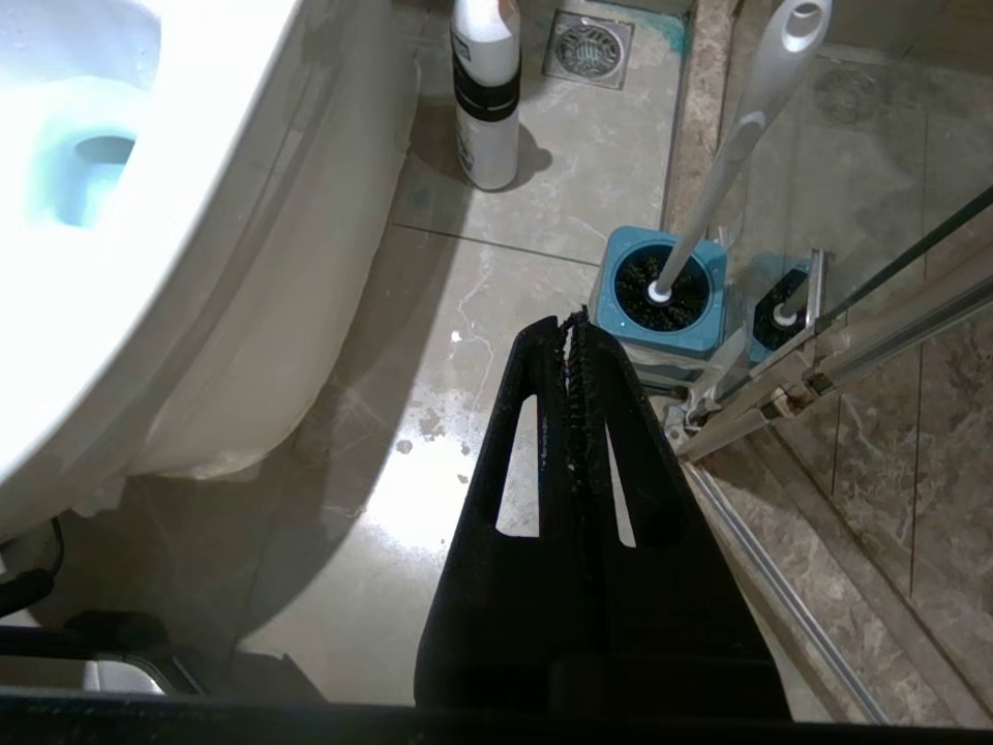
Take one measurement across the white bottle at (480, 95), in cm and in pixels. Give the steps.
True size ≈ 5.8 cm
Opposite edges: (454, 95), (519, 95)
Apparent size = 519 − 454 = 65 px
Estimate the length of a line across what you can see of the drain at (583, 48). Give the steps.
True size ≈ 9.4 cm
Opposite edges: (548, 41), (627, 57)
Apparent size = √((627 − 548)² + (57 − 41)²) = 81 px
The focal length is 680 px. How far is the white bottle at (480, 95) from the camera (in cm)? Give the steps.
Depth = focal length × true size / apparent size = 680 × 5.8 / 65 = 60.7 cm
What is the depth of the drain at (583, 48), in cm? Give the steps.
Depth = focal length × true size / apparent size = 680 × 9.4 / 81 = 78.9 cm
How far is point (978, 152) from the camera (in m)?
0.248
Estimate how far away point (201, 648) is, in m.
0.609
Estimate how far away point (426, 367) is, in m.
0.681
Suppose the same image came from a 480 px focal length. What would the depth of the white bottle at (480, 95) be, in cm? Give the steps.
Depth = focal length × true size / apparent size = 480 × 5.8 / 65 = 42.8 cm
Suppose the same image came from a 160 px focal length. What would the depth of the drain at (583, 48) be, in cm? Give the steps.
Depth = focal length × true size / apparent size = 160 × 9.4 / 81 = 18.6 cm
